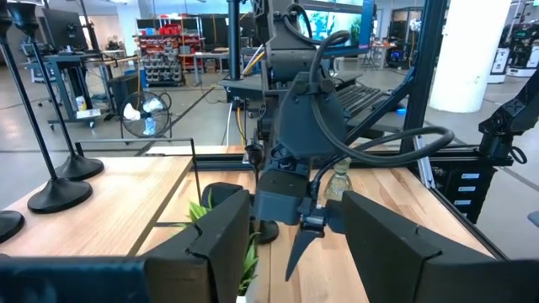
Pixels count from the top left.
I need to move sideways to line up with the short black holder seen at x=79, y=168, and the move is 29.7cm to the left.
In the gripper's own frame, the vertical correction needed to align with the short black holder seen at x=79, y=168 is 10.2cm down.
